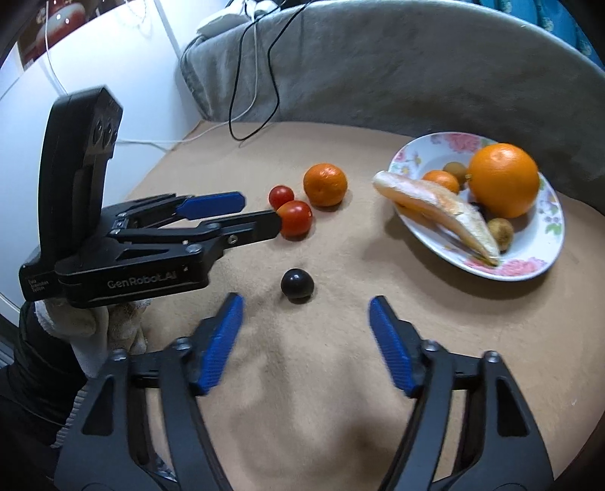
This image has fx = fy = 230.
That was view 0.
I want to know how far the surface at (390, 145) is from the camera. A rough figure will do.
Looking through the camera, the surface at (390, 145) is about 260 mm away.

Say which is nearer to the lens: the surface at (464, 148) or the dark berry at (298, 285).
Between the dark berry at (298, 285) and the surface at (464, 148), the nearer to the camera turns out to be the dark berry at (298, 285).

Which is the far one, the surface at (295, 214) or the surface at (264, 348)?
Seen from the camera, of the surface at (295, 214) and the surface at (264, 348) the further one is the surface at (295, 214).

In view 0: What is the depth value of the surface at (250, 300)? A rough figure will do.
The camera's distance to the surface at (250, 300) comes out to 178 mm.

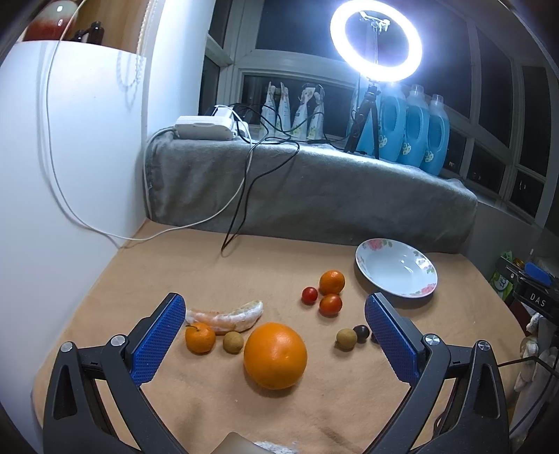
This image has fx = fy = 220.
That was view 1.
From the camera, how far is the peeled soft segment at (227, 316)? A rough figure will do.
As far as I can tell, the peeled soft segment at (227, 316) is 248 mm from the camera.

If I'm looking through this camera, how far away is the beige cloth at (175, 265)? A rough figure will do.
The estimated depth of the beige cloth at (175, 265) from the camera is 342 mm.

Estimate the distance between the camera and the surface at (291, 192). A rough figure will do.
The distance between the lens and the surface at (291, 192) is 412 mm.

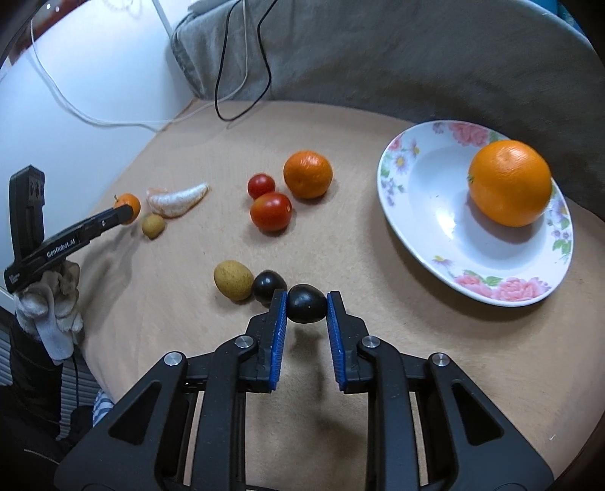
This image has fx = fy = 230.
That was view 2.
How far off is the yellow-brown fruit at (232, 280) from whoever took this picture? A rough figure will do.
Looking through the camera, the yellow-brown fruit at (232, 280) is about 149 mm away.

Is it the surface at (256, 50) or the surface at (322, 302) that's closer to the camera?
Of the surface at (256, 50) and the surface at (322, 302), the lower depth value goes to the surface at (322, 302).

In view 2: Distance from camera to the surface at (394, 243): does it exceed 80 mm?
Yes.

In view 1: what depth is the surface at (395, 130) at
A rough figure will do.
The range from the camera to the surface at (395, 130) is 555 mm.

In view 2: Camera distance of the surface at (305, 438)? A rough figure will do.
The camera sees the surface at (305, 438) at a depth of 102 mm.

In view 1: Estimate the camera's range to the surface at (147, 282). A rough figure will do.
Relative to the camera, the surface at (147, 282) sits at a depth of 296 mm.

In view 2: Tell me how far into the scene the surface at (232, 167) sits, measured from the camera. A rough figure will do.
The camera sees the surface at (232, 167) at a depth of 251 mm.

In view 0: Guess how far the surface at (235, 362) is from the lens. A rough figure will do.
The estimated depth of the surface at (235, 362) from the camera is 147 mm.

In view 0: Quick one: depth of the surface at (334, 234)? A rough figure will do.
The surface at (334, 234) sits 200 mm from the camera.

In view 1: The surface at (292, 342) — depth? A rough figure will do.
The z-distance from the camera to the surface at (292, 342) is 188 mm.

